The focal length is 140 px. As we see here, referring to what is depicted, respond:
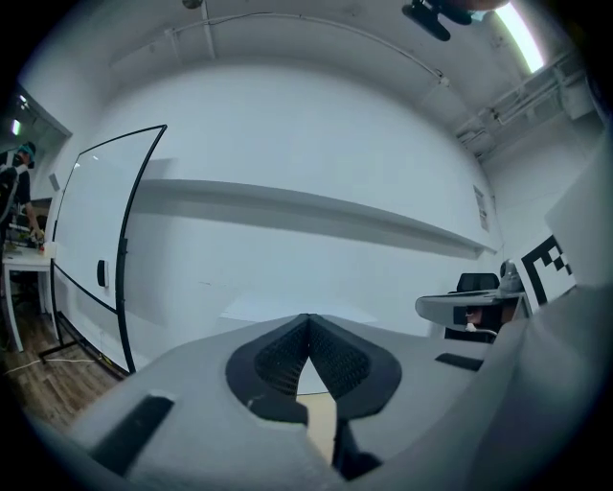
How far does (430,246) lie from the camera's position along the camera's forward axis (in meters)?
0.939

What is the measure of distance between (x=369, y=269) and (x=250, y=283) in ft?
2.222

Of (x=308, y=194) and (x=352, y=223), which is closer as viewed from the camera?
(x=308, y=194)

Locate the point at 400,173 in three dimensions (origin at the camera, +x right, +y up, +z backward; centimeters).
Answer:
(60.1, 45.0, -77.6)

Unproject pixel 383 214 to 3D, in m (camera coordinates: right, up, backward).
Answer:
(0.437, 0.166, -0.759)

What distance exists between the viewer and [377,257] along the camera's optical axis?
2.759ft

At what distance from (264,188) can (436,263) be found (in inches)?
52.99

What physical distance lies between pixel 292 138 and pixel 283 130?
0.240 feet

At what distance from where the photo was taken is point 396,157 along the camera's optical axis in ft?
2.595

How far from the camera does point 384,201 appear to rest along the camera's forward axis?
0.714 metres

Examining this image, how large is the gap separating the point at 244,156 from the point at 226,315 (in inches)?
26.51

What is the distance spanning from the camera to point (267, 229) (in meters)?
0.747

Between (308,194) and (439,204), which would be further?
(439,204)

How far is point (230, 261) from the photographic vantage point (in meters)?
0.697

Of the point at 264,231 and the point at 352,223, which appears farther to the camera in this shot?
the point at 352,223

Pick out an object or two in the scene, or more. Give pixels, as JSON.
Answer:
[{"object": "stand", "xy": [104, 240]}]

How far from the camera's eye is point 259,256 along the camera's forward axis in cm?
72.5

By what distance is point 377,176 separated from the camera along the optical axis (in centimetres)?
73.0
